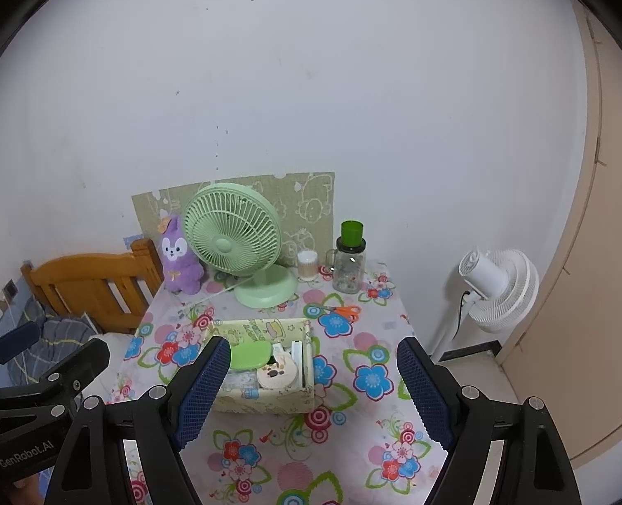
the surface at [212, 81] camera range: 48.1 centimetres
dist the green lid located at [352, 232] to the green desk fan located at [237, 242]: 25.8 centimetres
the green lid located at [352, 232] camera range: 57.5 centimetres
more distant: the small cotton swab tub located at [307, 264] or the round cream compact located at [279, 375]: The small cotton swab tub
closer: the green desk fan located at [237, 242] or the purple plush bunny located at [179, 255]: The green desk fan
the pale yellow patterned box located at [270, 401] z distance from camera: 34.3 centimetres
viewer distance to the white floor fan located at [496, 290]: 62.5 centimetres
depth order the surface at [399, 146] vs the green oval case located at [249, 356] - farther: The surface at [399, 146]
